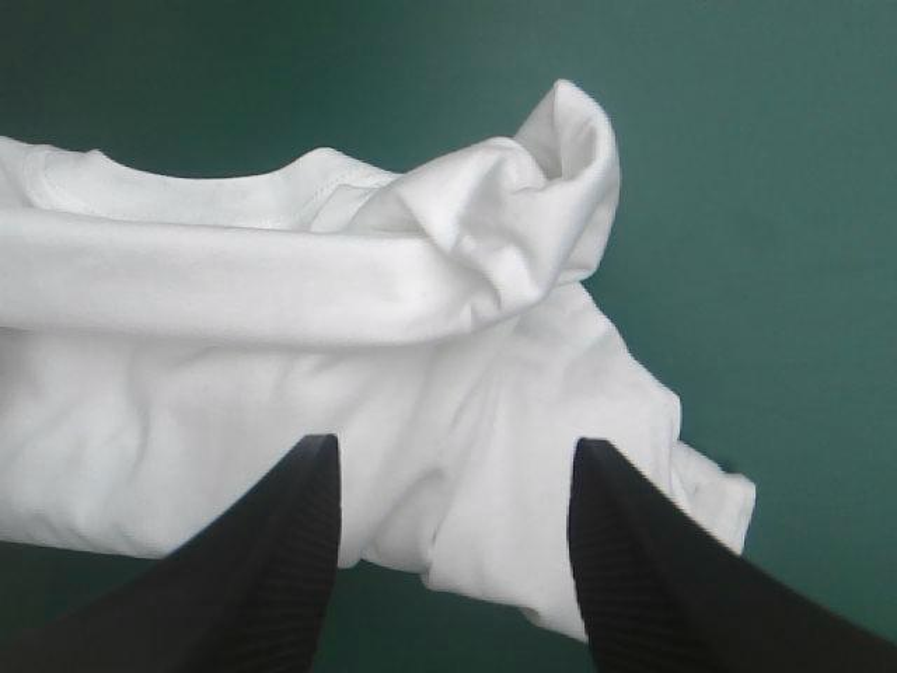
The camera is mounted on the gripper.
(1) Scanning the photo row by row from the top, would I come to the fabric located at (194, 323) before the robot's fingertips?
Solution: yes
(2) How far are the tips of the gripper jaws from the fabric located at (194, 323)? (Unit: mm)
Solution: 117 mm
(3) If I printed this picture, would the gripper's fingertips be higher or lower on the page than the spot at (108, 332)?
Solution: lower
